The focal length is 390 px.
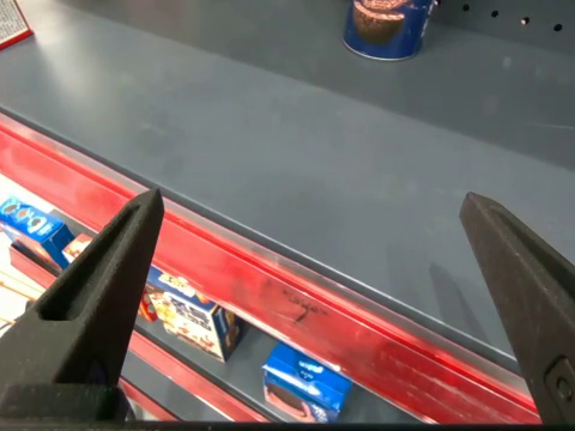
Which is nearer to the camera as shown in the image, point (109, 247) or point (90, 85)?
point (109, 247)

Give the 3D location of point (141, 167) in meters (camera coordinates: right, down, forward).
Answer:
(-0.076, -0.025, 0.205)

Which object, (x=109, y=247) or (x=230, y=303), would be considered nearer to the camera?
(x=109, y=247)

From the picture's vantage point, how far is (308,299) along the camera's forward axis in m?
0.18

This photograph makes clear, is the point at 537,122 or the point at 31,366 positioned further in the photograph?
the point at 537,122

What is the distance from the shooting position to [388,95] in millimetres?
245

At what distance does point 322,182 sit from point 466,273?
7.9 cm

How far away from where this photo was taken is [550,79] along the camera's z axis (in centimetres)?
25.3

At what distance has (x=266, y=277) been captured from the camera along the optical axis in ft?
0.61

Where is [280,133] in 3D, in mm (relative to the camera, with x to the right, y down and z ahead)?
(-4, -46, 223)

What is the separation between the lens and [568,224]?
0.18 m

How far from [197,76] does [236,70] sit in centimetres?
2.6

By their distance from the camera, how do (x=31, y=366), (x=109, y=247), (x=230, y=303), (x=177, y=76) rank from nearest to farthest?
(x=31, y=366)
(x=109, y=247)
(x=230, y=303)
(x=177, y=76)

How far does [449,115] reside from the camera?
0.23 m

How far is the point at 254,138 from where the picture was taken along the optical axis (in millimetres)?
220

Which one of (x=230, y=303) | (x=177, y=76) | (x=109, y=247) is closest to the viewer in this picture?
(x=109, y=247)

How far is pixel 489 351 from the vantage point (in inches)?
5.91

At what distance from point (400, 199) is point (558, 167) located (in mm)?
90

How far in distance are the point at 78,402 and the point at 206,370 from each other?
0.48 meters

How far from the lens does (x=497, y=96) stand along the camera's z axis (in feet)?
0.80

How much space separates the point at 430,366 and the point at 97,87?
0.24 metres

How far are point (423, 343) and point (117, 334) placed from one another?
0.12m

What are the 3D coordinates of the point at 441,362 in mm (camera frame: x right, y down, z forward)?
(61, 58, 154)
